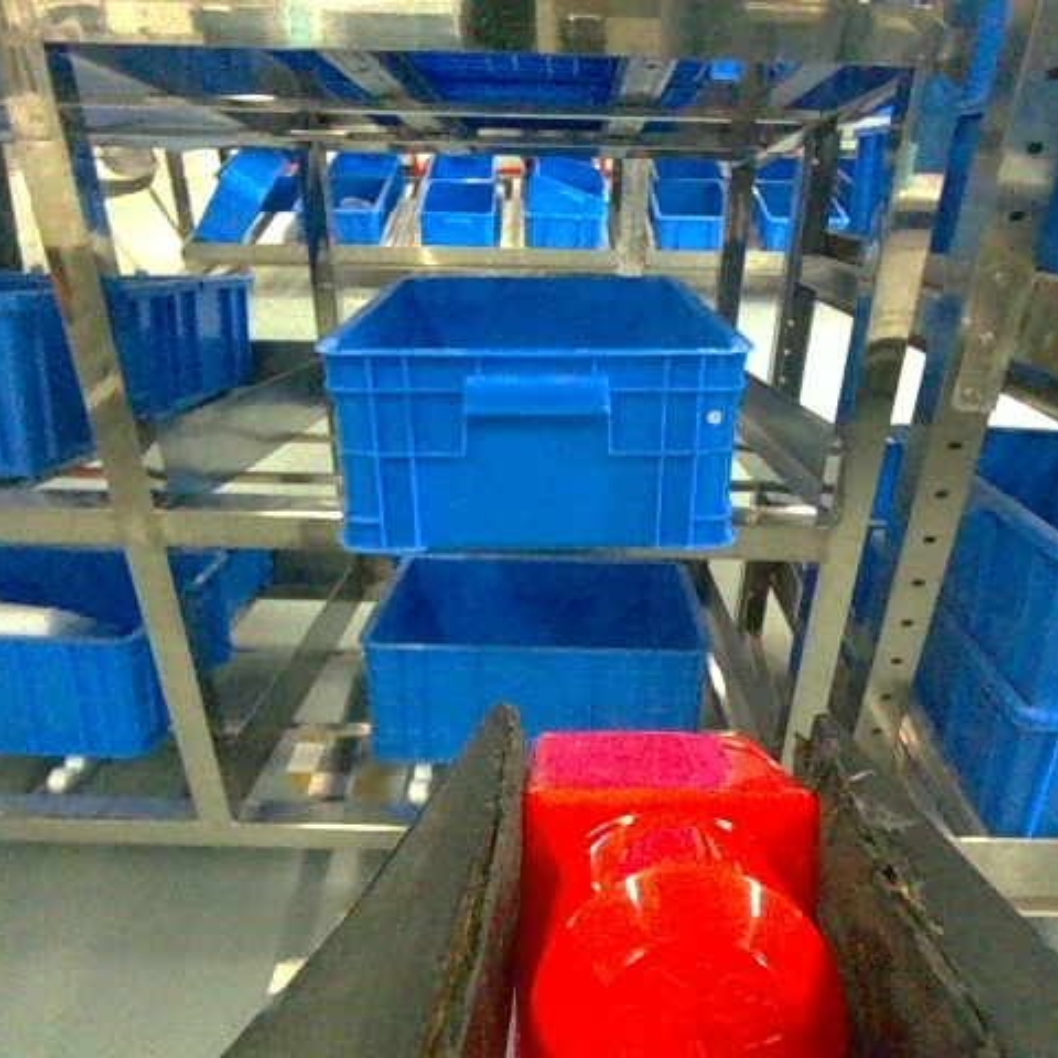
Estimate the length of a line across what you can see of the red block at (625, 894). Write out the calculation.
True size ≈ 2.9 cm
Opposite edges: (523, 894), (814, 894)
Size in pixels = 814 - 523 = 291 px
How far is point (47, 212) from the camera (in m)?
0.693
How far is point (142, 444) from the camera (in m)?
0.791
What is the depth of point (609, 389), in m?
0.647
